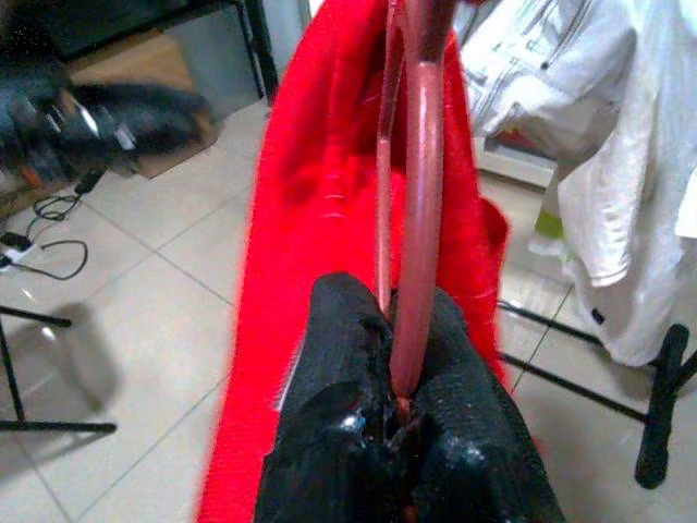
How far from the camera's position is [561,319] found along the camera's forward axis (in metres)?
1.037

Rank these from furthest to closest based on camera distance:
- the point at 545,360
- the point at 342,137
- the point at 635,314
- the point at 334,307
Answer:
the point at 545,360 > the point at 635,314 > the point at 342,137 > the point at 334,307

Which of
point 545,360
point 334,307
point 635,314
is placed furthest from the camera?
point 545,360

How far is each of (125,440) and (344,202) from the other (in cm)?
102.4

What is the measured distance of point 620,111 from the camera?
1.641 feet

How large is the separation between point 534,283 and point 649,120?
69.2 cm

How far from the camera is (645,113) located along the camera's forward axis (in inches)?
19.18

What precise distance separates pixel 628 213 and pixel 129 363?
3.591 feet

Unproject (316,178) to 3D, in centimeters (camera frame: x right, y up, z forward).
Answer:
(-1.1, 2.8, 15.9)

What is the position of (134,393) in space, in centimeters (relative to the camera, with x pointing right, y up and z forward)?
(-50.0, -32.4, 102.8)

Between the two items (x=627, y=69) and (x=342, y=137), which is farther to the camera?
(x=627, y=69)

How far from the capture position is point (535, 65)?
52.8 centimetres

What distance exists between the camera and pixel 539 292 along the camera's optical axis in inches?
43.60

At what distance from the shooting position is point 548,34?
0.516 m

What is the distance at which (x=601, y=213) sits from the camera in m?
0.535

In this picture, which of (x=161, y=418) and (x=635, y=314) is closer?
(x=635, y=314)

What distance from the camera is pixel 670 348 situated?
2.975 ft

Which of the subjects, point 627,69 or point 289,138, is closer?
point 289,138

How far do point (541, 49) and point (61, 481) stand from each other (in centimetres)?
116.7

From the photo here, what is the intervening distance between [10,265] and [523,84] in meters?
1.603

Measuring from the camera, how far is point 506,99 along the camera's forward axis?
0.564 m

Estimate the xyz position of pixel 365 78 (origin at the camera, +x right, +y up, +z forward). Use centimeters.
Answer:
(0.6, 6.1, 15.1)

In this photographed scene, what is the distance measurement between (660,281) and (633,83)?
27.0 cm
